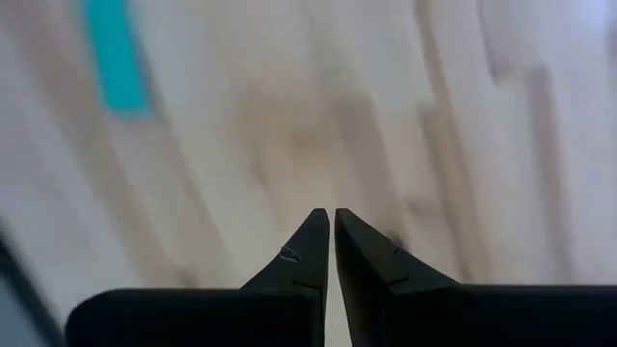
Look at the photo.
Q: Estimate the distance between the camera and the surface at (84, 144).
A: approximately 22.0 cm
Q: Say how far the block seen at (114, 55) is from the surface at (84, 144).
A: approximately 6.6 cm
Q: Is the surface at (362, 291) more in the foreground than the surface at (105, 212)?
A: yes
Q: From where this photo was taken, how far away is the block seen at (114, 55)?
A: approximately 21.0 cm
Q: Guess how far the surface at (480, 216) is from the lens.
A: approximately 24.1 cm
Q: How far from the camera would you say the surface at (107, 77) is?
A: approximately 21.2 cm
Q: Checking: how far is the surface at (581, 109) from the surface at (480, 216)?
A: approximately 10.6 cm
